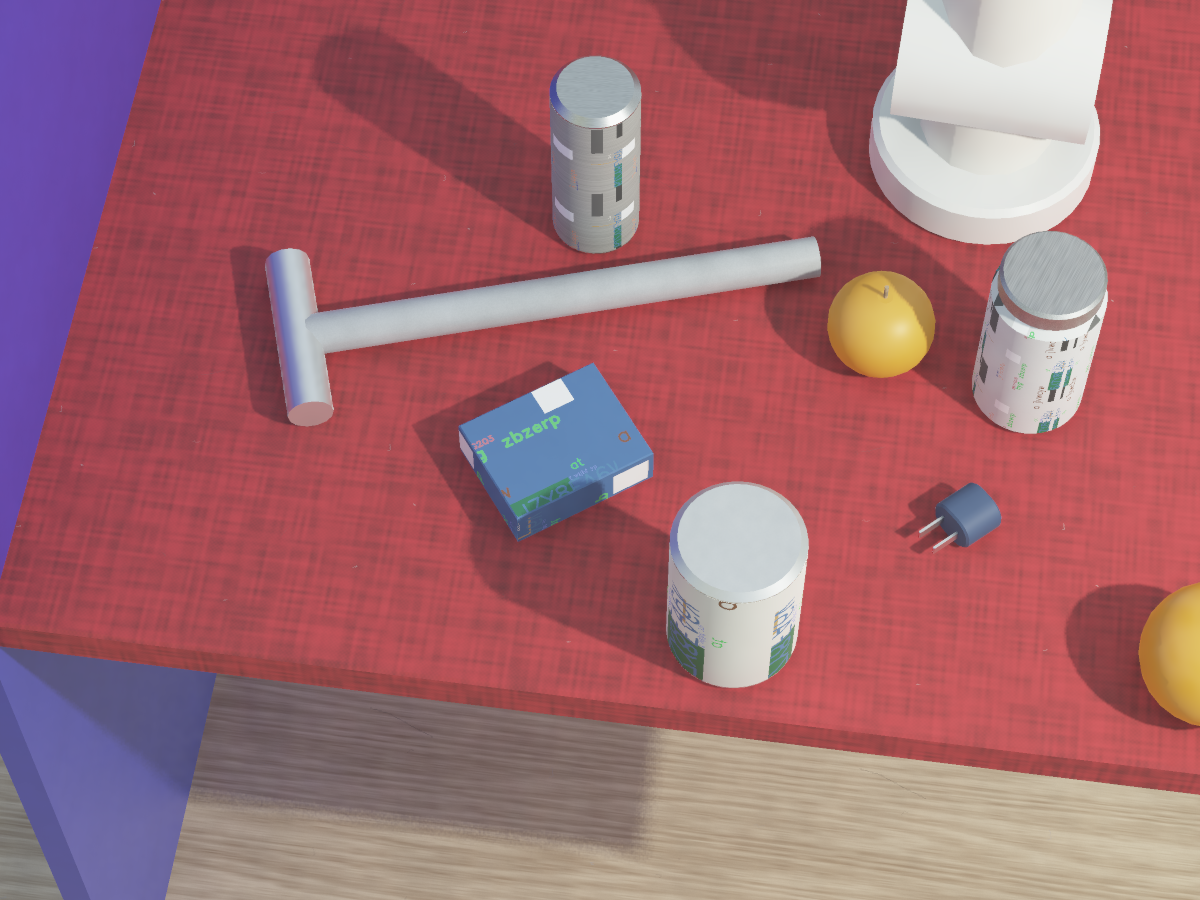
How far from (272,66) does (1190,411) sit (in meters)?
0.615

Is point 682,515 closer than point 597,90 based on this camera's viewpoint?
Yes

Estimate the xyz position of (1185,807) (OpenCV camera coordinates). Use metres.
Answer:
(0.458, 0.280, 2.227)

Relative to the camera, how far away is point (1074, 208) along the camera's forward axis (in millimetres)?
1754

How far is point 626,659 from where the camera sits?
1.601m

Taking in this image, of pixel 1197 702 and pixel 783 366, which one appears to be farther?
pixel 783 366

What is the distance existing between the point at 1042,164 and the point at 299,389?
0.471m

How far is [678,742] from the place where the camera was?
225.6 centimetres

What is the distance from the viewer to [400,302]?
1.696m

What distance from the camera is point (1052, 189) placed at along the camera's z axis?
5.656 feet

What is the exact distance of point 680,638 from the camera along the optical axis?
61.74 inches

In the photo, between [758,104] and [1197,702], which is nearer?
[1197,702]

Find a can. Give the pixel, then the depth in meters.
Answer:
[735, 583], 1.501 meters

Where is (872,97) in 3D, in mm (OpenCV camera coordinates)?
(173, -223, 1804)

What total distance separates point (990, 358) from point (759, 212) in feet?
0.661

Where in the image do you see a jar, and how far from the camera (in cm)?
[1040, 332], 158.4 cm

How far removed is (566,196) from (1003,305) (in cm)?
27.6

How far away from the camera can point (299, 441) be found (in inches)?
65.92

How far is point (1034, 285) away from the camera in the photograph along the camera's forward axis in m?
1.580
